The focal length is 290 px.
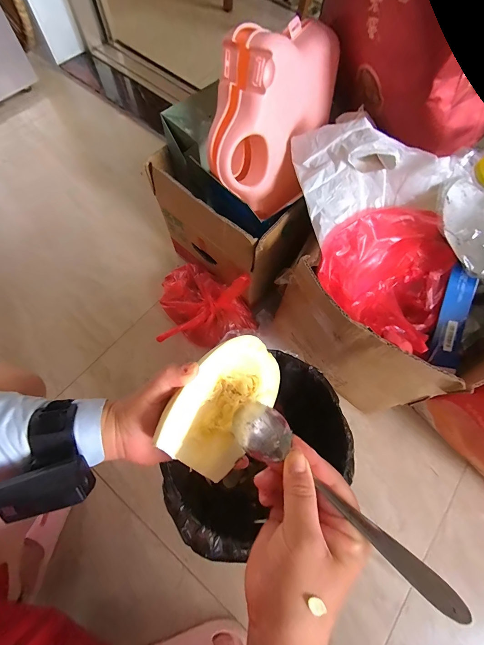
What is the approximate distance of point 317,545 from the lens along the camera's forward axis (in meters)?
0.191

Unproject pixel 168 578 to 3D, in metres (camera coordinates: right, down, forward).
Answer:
(-0.137, 0.481, 0.545)

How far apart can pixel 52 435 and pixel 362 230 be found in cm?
47.6

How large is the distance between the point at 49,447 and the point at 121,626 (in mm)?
489

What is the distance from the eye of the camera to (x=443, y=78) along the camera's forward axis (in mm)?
368

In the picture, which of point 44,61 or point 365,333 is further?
point 44,61

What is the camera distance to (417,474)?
61.8 centimetres

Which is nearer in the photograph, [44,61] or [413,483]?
[413,483]

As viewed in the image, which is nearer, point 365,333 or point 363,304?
point 365,333

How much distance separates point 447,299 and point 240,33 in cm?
50.1

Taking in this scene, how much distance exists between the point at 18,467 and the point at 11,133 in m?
1.210

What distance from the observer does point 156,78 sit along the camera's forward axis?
1.198 m

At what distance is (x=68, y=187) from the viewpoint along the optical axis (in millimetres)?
1007

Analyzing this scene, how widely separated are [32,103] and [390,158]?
1.262m

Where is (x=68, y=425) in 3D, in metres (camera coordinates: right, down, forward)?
(-0.159, 0.094, 0.267)

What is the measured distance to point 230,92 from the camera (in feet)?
1.391

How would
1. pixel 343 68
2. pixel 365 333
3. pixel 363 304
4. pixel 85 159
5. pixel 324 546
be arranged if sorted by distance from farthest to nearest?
pixel 85 159 > pixel 343 68 > pixel 363 304 > pixel 365 333 > pixel 324 546

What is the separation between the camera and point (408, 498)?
607 mm

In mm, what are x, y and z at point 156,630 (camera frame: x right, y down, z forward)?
(-149, 540, 509)

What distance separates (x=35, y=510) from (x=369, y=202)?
0.549 metres

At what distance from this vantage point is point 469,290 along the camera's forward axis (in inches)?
18.76

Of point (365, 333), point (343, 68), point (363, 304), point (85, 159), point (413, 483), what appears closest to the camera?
point (365, 333)

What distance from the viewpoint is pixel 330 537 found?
0.199 metres
